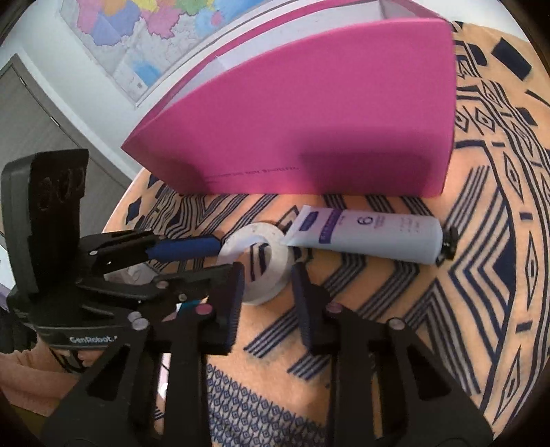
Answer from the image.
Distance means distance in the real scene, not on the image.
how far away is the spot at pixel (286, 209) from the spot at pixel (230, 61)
304 millimeters.
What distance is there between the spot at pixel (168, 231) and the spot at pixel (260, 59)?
215 millimeters.
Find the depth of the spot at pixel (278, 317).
117 millimeters.
